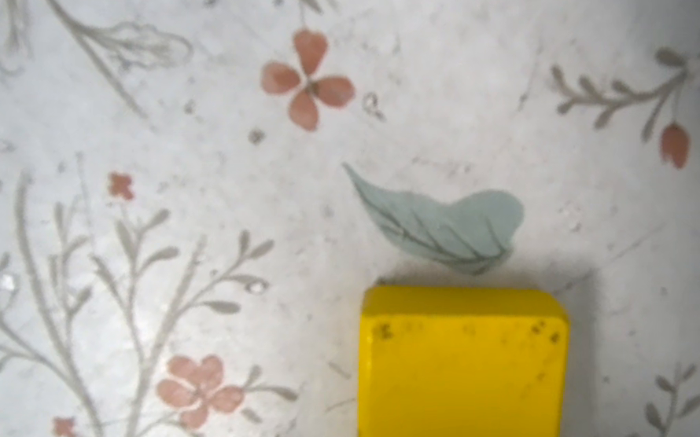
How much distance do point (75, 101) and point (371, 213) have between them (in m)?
0.04

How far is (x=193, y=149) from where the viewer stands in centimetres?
8.6

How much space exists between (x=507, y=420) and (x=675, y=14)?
62mm

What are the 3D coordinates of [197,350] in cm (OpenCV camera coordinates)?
(-2.3, 2.0, 8.9)

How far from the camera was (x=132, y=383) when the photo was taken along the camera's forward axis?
9.1cm

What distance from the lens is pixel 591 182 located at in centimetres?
7.8

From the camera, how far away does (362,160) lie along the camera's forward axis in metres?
0.08

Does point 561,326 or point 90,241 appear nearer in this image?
point 561,326

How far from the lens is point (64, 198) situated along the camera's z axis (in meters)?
0.09

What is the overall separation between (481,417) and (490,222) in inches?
1.10

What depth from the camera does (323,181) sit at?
0.08 metres

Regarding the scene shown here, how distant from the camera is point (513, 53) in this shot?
78 millimetres

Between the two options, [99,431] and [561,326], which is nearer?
[561,326]

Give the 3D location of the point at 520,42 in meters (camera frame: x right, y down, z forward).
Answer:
(0.026, -0.024, 0.078)

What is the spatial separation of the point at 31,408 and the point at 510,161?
0.08 metres

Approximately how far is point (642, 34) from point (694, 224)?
2.9 centimetres

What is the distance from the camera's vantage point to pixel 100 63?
8.6cm

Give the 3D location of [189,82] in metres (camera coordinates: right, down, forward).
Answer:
(-0.022, -0.018, 0.085)

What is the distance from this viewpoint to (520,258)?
81mm

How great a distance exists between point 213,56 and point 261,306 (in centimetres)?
3.5
